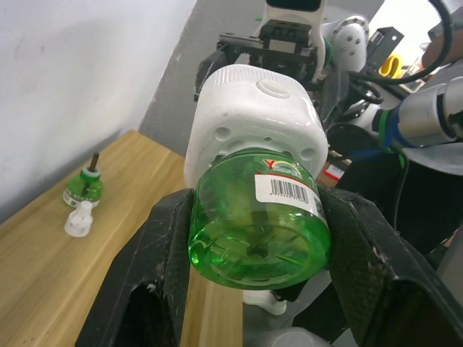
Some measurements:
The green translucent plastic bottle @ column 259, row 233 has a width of 3.9 centimetres.
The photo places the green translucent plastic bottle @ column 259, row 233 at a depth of 7.5 centimetres.
